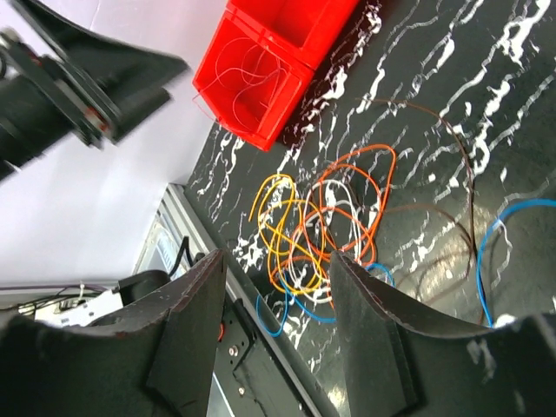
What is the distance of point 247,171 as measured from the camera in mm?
534

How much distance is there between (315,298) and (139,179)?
46.8cm

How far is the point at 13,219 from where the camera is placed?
0.608 metres

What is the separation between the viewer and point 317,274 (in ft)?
1.324

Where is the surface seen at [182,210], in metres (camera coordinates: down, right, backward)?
(-0.003, -0.194, -0.669)

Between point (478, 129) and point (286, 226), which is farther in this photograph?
point (286, 226)

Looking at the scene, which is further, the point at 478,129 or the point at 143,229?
the point at 143,229

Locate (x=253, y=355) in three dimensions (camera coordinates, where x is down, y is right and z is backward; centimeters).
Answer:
(19.9, -3.9, -47.1)

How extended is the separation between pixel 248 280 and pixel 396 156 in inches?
10.93

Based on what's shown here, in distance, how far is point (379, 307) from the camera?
0.274 feet

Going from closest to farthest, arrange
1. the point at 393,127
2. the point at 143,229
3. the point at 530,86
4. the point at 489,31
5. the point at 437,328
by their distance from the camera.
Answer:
the point at 437,328
the point at 530,86
the point at 489,31
the point at 393,127
the point at 143,229

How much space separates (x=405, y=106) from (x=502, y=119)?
94mm

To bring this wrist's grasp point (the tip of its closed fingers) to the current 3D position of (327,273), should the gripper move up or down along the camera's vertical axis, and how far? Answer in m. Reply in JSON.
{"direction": "down", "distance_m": 0.052}

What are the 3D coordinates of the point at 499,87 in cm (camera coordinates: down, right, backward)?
(-10.7, 18.7, -28.7)

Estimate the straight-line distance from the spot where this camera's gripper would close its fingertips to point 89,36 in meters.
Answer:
0.216

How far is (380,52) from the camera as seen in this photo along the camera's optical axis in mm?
379

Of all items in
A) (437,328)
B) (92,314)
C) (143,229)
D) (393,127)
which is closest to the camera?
(437,328)

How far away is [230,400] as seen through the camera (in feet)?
1.615

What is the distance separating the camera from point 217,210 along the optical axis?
58.3 cm

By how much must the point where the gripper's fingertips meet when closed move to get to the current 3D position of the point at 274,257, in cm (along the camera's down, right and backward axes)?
(4.3, -0.8, -31.9)

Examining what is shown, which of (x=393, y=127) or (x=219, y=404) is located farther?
(x=219, y=404)

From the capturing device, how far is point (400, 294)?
93 millimetres

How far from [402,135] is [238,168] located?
282mm

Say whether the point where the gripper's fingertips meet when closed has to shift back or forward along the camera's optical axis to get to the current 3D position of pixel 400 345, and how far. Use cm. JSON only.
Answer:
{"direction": "back", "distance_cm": 8.6}

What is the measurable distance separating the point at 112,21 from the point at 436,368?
626 mm

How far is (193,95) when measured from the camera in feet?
2.113

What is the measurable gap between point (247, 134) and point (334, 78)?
132mm
